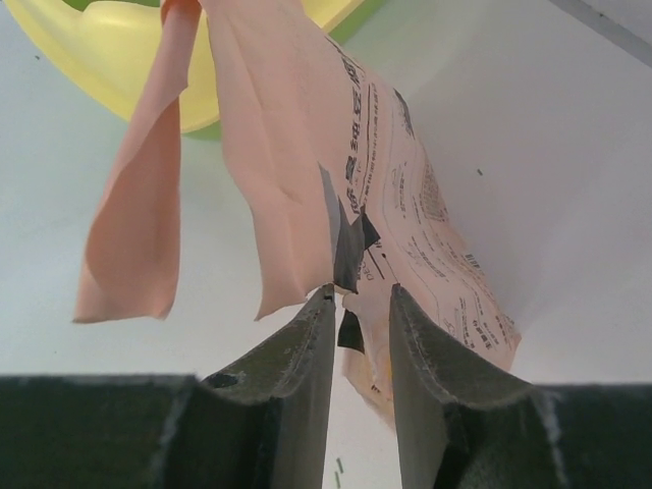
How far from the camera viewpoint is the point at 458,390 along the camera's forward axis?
2.67 inches

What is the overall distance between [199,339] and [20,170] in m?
0.25

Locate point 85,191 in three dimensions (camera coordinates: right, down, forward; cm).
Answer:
(-22.5, -5.0, 43.3)

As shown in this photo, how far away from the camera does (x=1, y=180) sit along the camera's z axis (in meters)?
0.45

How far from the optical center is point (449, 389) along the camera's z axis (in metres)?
0.07

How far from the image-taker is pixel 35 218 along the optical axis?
1.426 feet

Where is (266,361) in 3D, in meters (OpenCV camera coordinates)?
(-0.011, 0.023, 0.086)

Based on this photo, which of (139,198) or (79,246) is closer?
(139,198)

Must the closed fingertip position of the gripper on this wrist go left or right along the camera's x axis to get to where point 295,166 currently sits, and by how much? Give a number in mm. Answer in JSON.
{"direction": "left", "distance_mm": 22}

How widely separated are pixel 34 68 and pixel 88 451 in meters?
0.57

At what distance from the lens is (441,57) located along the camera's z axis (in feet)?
1.33

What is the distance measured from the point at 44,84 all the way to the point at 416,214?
1.384 feet

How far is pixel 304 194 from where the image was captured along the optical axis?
0.14 metres

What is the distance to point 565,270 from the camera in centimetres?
34.0

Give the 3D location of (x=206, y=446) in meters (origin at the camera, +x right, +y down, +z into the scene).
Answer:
(-0.010, 0.017, 0.038)

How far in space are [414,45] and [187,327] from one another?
331mm

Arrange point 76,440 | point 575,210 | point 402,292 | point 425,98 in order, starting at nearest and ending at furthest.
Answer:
1. point 76,440
2. point 402,292
3. point 575,210
4. point 425,98

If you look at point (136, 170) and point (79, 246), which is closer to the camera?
point (136, 170)

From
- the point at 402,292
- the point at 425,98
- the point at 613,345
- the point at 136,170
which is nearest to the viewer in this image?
the point at 136,170

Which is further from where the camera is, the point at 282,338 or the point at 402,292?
the point at 402,292

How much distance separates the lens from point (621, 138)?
358mm

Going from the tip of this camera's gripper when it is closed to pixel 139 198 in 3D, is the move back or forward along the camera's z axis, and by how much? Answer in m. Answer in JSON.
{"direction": "back", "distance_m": 0.056}

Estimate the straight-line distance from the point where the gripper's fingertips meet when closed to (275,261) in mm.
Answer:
37

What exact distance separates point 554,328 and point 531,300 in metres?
0.03

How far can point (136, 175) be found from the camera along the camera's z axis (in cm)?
9.2

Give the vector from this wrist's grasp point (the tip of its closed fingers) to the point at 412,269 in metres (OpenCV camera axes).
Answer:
(0.033, -0.004, 0.082)
